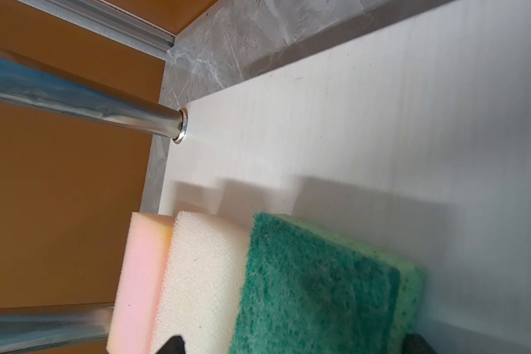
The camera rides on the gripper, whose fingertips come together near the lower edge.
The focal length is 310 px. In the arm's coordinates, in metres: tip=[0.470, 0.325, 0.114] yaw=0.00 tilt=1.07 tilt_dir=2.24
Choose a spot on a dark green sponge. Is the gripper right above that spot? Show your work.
Dark green sponge: at (306, 336)
Spot straight below the gripper: (319, 344)
Offset right in the picture ≈ -0.006 m
Offset up in the picture ≈ 0.002 m
Picture right, in the arm's axes = (cos(yaw), sin(yaw)) = (cos(0.00), sin(0.00)) = (1.000, 0.000)
Picture up, in the arm's axes = (-sin(yaw), cos(yaw)) = (0.000, 1.000)
Move = offset right * picture right + offset up * picture up = -0.006 * (1.000, 0.000) + 0.002 * (0.000, 1.000) = (-0.006, 0.002) m
Target = tip + move = (0.470, 0.325) + (-0.006, 0.002) = (0.464, 0.327) m
Distance to move = sqrt((-0.006)^2 + 0.002^2) = 0.006 m
Lined up (within 0.02 m)? 0.006 < 0.02, so yes
